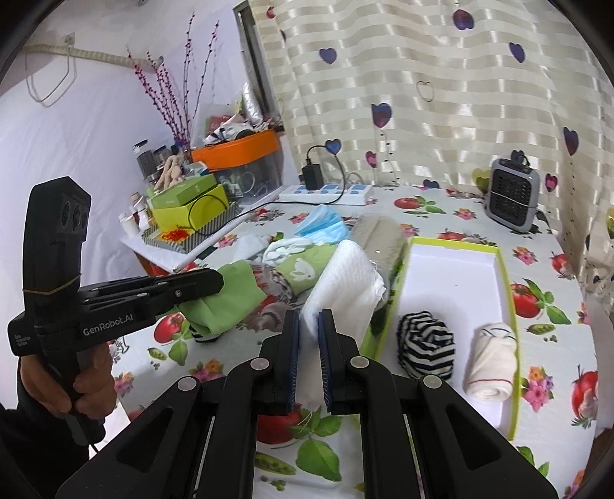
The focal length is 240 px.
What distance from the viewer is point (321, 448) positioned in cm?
16.6

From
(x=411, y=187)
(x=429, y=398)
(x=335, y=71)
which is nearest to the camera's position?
(x=429, y=398)

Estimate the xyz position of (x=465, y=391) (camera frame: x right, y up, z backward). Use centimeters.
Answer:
(16.0, -13.4, -16.7)

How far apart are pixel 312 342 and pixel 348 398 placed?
2.23 inches

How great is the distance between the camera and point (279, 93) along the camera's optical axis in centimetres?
58.7

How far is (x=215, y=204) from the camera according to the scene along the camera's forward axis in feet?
2.121

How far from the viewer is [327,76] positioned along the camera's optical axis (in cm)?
48.8

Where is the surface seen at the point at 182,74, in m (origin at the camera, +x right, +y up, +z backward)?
(-0.526, 0.780, -0.673)

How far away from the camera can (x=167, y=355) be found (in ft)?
0.958

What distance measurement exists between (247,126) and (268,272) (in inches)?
20.68

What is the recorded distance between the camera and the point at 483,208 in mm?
434

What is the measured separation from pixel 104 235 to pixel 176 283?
111.8cm

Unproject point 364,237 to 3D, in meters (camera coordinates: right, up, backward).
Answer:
(0.080, 0.027, -0.310)

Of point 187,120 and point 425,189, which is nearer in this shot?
point 425,189

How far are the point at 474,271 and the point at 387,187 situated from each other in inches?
15.35

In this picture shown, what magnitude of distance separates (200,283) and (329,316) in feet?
0.342

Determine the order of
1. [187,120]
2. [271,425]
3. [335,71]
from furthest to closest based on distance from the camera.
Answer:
[187,120] > [335,71] > [271,425]

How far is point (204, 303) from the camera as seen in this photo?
0.550ft

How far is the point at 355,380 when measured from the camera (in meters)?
0.072

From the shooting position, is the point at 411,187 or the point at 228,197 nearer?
the point at 411,187

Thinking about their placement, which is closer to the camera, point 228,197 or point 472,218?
point 472,218

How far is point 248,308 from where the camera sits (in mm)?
193

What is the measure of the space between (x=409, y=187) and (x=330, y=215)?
1.087ft
